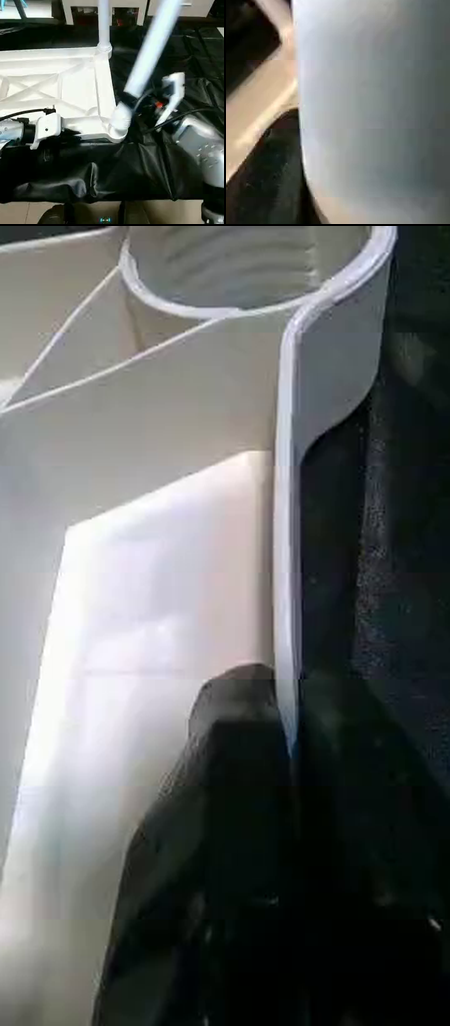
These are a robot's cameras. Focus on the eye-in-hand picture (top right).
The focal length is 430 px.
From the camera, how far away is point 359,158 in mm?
58

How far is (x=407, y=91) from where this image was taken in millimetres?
52

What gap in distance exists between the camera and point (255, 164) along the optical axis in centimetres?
7.0

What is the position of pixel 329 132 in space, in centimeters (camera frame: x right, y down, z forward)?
(-0.1, 0.3, 6.0)

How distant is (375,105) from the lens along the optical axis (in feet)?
0.18

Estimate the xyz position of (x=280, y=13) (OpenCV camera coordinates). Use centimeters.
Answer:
(-8.8, -15.1, 65.7)

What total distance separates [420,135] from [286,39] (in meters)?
0.63

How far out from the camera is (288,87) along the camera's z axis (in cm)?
58.5

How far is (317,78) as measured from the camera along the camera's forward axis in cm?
5.7

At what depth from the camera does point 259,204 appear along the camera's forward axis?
6.1 centimetres

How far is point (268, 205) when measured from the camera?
6.1 centimetres

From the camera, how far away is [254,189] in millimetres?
64

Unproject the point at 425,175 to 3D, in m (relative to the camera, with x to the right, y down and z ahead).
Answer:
(0.012, 0.009, 0.057)

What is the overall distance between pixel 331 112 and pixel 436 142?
0.57 inches
